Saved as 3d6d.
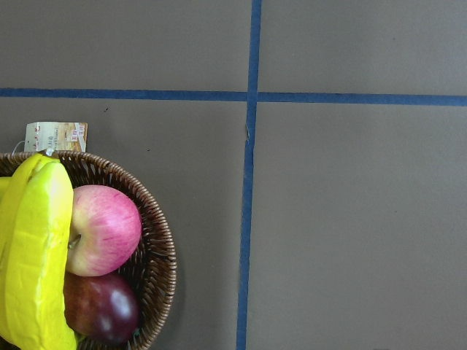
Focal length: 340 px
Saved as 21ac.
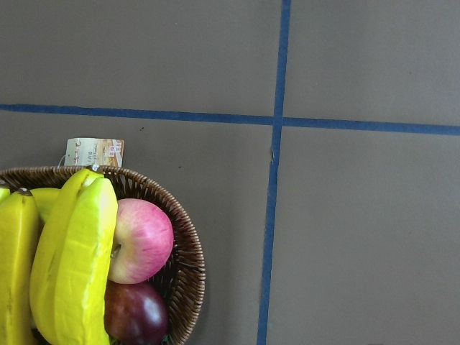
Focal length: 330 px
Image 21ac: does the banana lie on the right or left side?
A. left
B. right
A.
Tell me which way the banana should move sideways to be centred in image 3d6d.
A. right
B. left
A.
